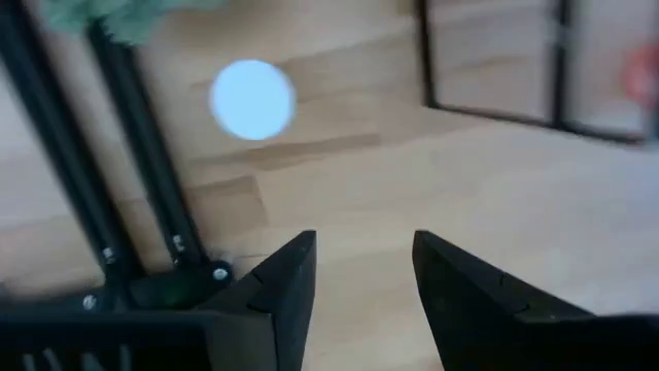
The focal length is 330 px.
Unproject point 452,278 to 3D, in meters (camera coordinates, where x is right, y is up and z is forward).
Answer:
(0.027, -0.020, 0.075)

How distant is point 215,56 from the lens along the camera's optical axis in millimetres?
236

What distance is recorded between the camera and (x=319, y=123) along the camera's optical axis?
26.1cm

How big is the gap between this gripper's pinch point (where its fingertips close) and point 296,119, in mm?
170

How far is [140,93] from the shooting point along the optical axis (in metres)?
0.226

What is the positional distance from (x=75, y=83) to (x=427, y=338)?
37.9 cm

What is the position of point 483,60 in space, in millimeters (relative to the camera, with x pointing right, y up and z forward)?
(119, 101, 260)

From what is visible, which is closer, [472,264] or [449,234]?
[472,264]

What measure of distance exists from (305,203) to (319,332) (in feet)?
0.455

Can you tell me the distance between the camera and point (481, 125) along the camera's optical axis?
0.912 ft

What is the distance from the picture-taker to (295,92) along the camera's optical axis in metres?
0.251

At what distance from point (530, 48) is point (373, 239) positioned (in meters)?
0.202

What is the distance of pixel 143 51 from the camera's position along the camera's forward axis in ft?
0.750

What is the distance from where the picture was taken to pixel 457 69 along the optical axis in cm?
26.0

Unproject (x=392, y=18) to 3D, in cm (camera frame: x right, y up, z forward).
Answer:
(4.4, 12.5, 24.2)

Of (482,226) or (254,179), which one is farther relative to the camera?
(482,226)

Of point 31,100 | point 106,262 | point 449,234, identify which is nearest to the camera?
point 31,100

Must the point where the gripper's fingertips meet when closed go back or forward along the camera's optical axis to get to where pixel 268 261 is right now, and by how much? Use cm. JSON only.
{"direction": "back", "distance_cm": 3.0}

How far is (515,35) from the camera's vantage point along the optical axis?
257mm

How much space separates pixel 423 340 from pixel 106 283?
0.985ft

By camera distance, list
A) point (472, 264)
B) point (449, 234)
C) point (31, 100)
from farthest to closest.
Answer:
point (449, 234), point (31, 100), point (472, 264)

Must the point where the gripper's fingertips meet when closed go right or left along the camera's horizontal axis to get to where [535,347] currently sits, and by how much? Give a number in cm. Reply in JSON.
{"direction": "right", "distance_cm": 2.0}

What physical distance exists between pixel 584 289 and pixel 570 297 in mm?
16

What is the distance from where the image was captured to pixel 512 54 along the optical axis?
26.1 cm

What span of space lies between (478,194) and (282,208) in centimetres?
17.5

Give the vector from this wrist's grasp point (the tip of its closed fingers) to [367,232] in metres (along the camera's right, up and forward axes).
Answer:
(0.021, -0.020, 0.190)

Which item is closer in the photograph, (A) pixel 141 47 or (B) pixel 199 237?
(A) pixel 141 47
